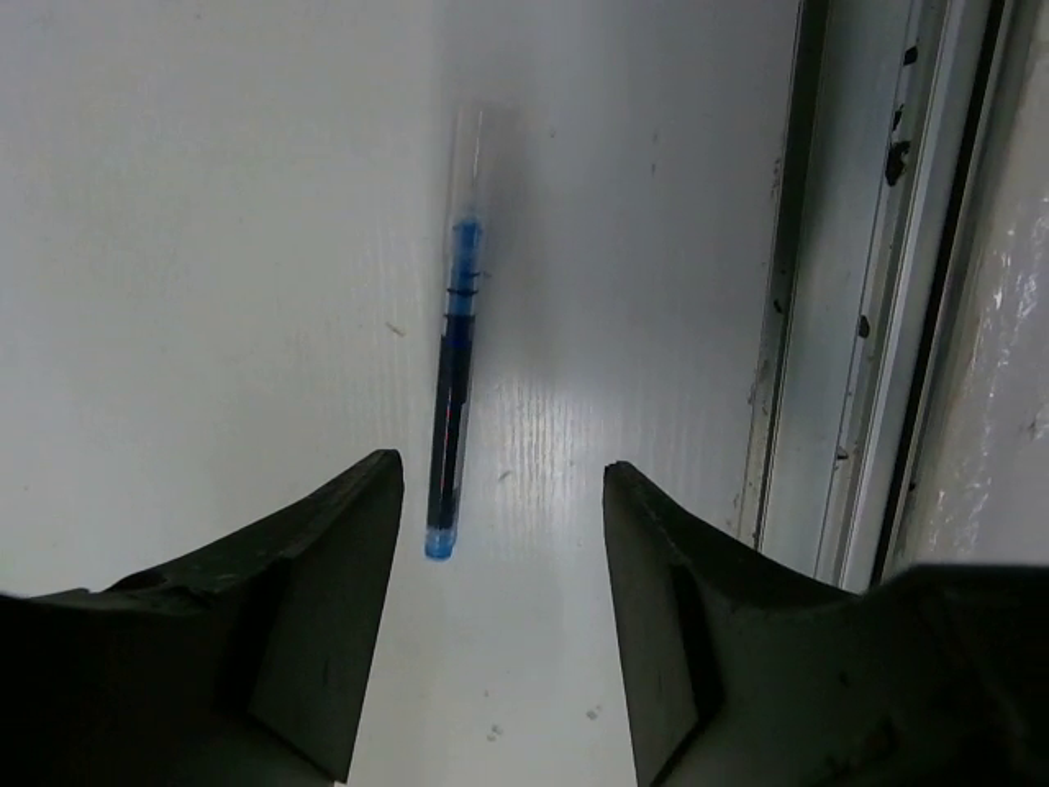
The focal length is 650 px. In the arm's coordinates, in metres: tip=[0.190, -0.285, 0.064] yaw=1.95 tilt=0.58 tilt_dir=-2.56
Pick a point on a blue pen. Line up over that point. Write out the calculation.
Blue pen: at (464, 200)
Where the gripper would land: (527, 401)
Gap right in the picture ≈ -0.018 m
Gap up in the picture ≈ 0.059 m
Picture right, in the arm's axes = (cos(yaw), sin(yaw)) = (cos(1.95), sin(1.95)) = (-0.370, 0.929)
Picture up, in the arm's axes = (-sin(yaw), cos(yaw)) = (-0.929, -0.370)
Move = gap right × picture right + gap up × picture up = -0.018 × (-0.370, 0.929) + 0.059 × (-0.929, -0.370) = (-0.048, -0.039) m
Target = tip + move = (0.190, -0.285) + (-0.048, -0.039) = (0.142, -0.324) m
Length of the move = √((-0.048)² + (-0.039)²) = 0.062 m
Lined up before the move (within 0.02 m)? 0.062 ≥ 0.02, so no
